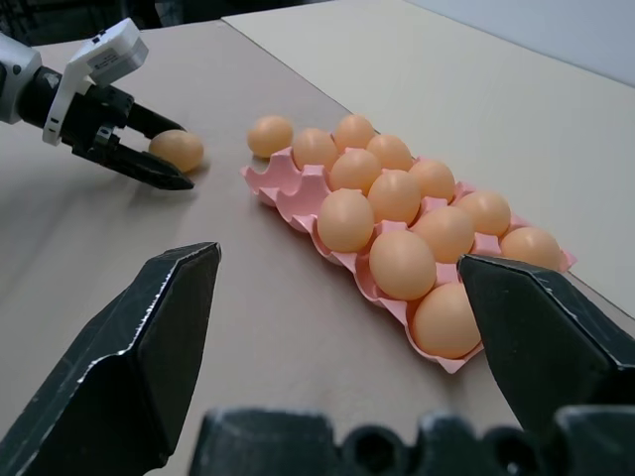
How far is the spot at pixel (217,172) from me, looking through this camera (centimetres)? 38 cm or so.
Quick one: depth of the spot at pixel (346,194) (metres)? About 0.27 m from the camera.
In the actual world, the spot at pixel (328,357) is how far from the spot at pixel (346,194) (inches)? My estimate is 4 in.
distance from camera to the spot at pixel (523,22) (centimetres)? It's roughly 64 cm from the lens.
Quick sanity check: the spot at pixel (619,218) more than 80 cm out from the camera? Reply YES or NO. NO
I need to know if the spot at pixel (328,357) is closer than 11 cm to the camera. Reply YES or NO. NO
